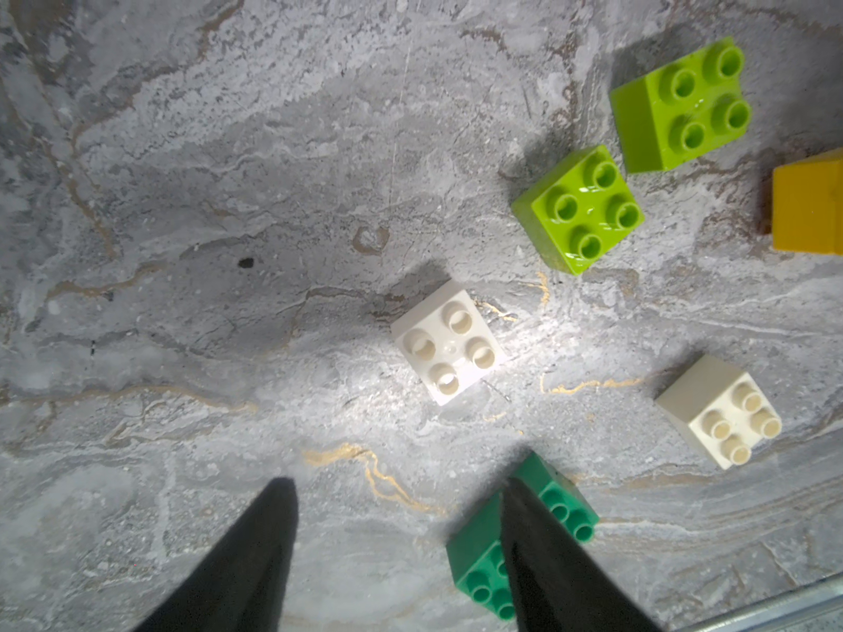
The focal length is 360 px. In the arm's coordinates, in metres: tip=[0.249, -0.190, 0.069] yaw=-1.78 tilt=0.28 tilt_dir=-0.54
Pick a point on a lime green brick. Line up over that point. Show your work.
Lime green brick: at (682, 110)
Where the gripper would land: (387, 395)
Gap right in the picture ≈ 0.102 m
Gap up in the picture ≈ 0.104 m
Picture right, in the arm's axes = (cos(yaw), sin(yaw)) = (cos(-1.78), sin(-1.78)) = (-0.208, -0.978)
Picture up, in the arm's axes = (-sin(yaw), cos(yaw)) = (0.978, -0.208)
Move = gap right × picture right + gap up × picture up = 0.102 × (-0.208, -0.978) + 0.104 × (0.978, -0.208) = (0.080, -0.121) m
New position = tip + move = (0.249, -0.190) + (0.080, -0.121) = (0.329, -0.311) m
Length of the move = √(0.080² + (-0.121)²) = 0.145 m
Lined up already (within 0.02 m)? 0.145 ≥ 0.02, so no
